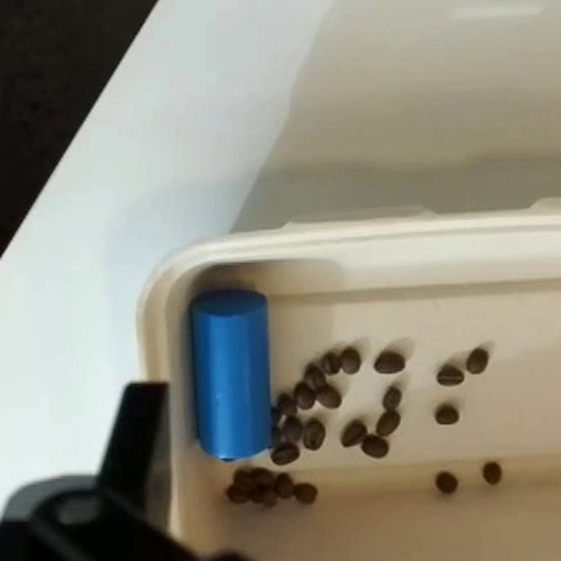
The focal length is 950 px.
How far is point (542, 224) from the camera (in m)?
0.332
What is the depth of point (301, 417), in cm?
39.3
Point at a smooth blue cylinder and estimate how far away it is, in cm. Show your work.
Pixel: (228, 311)
Edges: (227, 289), (234, 458)
Apparent span = sqrt((234 - 227)**2 + (458 - 289)**2) = 169 px
Real span ~ 6.5 cm
Distance = focal length * real span / apparent span = 950 * 6.5 / 169 = 36.5 cm
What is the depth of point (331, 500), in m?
0.407
